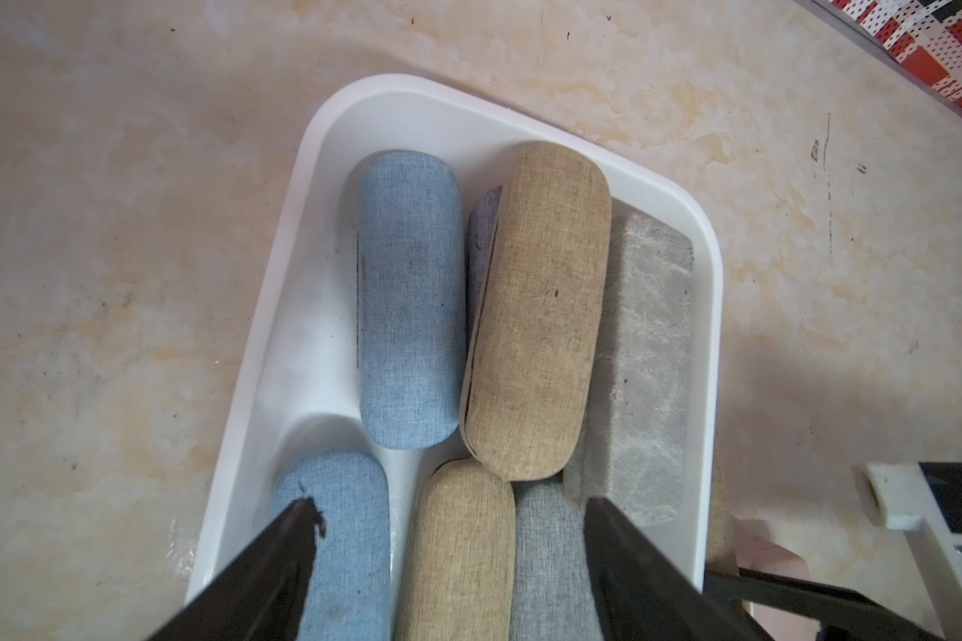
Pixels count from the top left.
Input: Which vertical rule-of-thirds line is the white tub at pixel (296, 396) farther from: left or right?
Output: right
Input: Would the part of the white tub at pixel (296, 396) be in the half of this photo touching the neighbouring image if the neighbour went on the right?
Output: no
